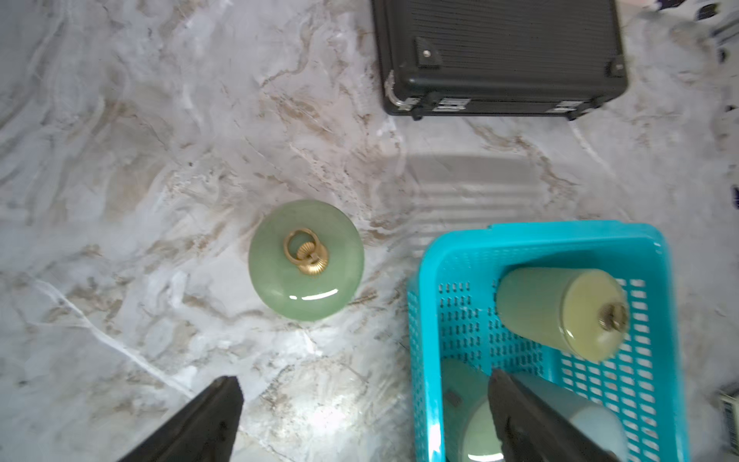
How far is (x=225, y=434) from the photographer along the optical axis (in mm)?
84

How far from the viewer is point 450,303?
0.970 ft

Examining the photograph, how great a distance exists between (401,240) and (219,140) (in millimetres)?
203

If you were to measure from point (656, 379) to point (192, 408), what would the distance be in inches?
14.84

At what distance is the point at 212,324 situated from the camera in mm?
237

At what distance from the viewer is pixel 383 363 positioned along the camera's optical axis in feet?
0.90

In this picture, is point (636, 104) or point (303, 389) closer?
point (303, 389)

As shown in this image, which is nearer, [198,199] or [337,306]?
[337,306]

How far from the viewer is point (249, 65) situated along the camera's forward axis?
0.26m

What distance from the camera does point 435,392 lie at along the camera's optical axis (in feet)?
0.56

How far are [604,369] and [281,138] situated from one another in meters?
0.41

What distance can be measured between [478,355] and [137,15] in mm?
468

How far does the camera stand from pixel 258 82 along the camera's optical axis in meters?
0.26

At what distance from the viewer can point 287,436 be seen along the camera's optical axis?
9.76 inches

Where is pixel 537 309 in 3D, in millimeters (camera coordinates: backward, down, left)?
(-255, 64, -169)

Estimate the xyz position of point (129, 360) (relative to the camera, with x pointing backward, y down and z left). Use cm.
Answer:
(-22.0, 9.6, 20.1)

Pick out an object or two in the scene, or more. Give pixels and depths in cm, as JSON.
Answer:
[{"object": "flat black case", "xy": [499, 55], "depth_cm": 25.8}]

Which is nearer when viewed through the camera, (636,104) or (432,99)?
(432,99)
